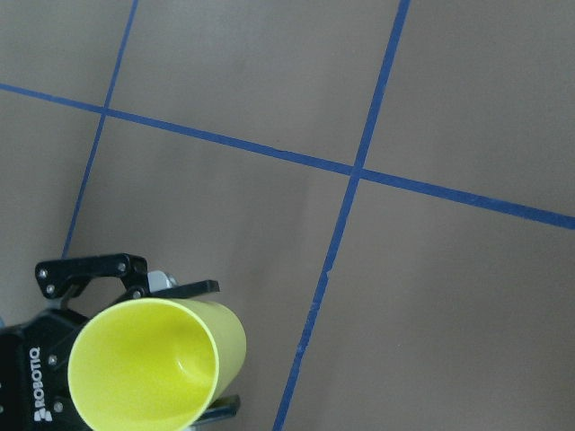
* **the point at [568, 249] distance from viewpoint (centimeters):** 31.9
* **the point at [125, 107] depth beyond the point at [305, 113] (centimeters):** 14.0
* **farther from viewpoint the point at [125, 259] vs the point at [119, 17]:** point at [119, 17]
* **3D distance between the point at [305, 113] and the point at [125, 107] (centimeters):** 28.7
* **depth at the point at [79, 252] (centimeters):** 59.9
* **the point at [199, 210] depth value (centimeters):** 49.8
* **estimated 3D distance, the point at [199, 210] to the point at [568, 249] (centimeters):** 37.1
